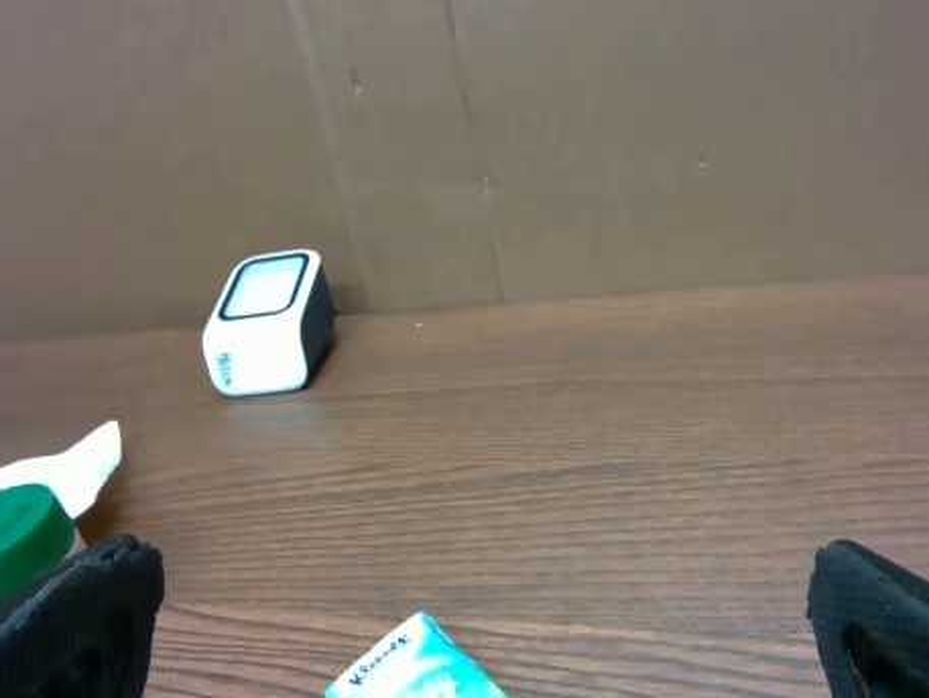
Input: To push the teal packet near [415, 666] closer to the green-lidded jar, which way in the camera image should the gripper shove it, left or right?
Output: left
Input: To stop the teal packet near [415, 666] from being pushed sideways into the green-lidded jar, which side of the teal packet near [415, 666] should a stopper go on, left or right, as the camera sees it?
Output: left
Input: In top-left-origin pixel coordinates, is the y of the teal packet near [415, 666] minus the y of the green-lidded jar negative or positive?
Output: positive
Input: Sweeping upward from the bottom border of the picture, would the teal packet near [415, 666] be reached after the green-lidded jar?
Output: no
